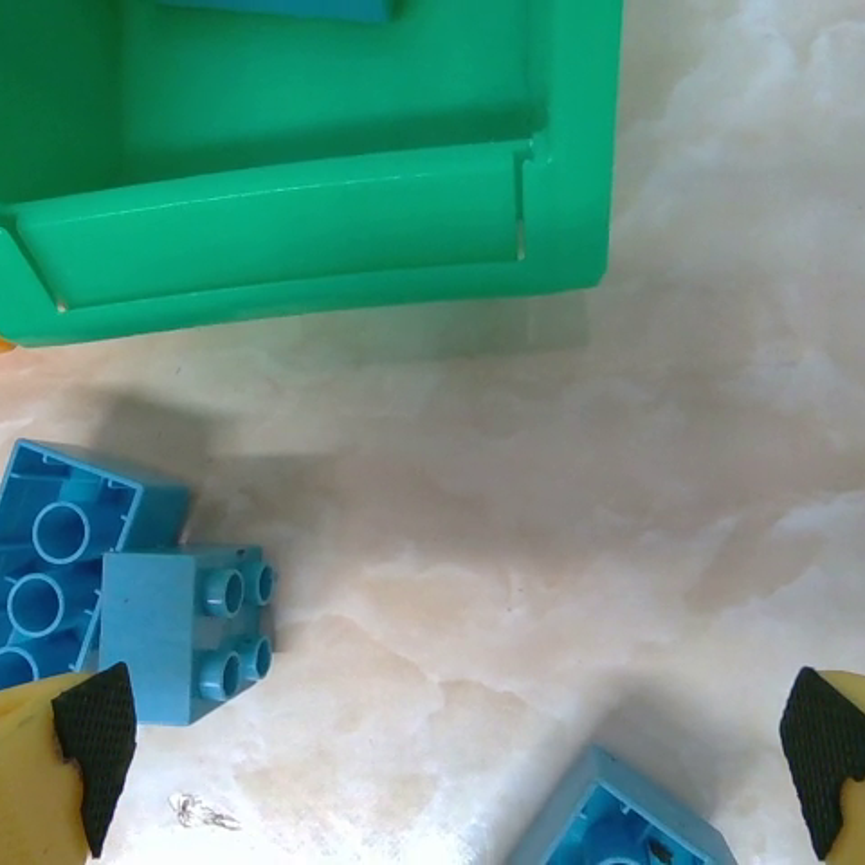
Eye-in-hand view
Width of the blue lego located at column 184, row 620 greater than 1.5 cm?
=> Yes.
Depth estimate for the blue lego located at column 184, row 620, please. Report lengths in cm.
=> It's 13.2 cm away.
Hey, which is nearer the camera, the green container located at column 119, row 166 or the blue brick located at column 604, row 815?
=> The blue brick sits closer.
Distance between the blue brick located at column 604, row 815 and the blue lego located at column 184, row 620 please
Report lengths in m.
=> Around 0.092 m.
